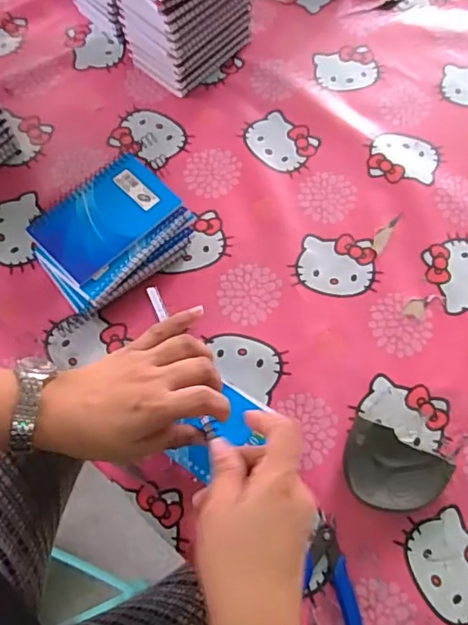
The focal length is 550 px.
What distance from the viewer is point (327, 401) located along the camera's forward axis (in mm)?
512

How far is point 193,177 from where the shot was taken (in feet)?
1.983

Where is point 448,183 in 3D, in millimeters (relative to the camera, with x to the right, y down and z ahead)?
(242, -146, 611)

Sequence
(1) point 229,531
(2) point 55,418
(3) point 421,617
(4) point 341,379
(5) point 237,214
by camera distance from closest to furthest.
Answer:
1. (1) point 229,531
2. (2) point 55,418
3. (3) point 421,617
4. (4) point 341,379
5. (5) point 237,214

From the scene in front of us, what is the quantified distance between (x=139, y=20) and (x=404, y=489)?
21.60 inches

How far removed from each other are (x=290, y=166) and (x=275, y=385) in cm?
25.6

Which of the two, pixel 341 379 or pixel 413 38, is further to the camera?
pixel 413 38

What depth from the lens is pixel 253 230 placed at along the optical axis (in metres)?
0.581

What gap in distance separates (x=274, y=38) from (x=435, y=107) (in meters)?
0.221

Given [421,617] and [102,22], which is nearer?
[421,617]

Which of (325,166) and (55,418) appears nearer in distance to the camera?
(55,418)

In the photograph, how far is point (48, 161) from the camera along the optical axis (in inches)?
23.60

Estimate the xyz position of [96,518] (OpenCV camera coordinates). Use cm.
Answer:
(-28.2, 42.2, 113.3)

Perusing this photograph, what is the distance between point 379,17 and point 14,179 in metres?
0.512

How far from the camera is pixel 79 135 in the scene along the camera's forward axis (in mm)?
618

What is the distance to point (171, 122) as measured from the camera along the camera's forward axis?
2.062ft

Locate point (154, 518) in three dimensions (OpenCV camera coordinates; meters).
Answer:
(-0.068, 0.176, 0.472)

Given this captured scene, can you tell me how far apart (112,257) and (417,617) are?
40.4 centimetres

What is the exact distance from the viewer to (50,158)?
1.976 ft

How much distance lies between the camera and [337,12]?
2.328 ft

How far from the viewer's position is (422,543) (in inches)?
18.38

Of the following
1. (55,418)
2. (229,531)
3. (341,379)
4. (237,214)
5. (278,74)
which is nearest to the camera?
(229,531)

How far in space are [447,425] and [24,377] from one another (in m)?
0.369
